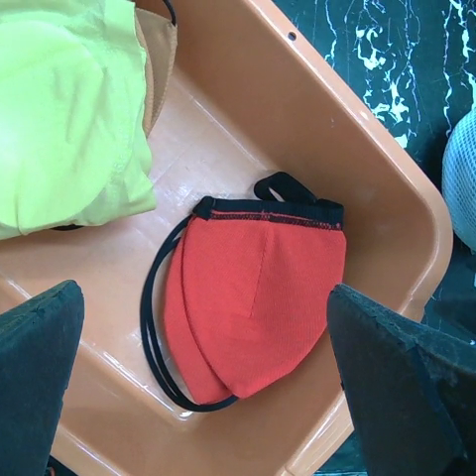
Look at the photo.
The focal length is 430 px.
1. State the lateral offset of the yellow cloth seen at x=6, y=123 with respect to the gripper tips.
126 millimetres to the left
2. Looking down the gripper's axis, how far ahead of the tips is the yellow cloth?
About 147 millimetres
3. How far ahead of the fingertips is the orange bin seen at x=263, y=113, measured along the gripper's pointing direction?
About 203 millimetres
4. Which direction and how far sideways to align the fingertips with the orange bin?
43 millimetres to the right
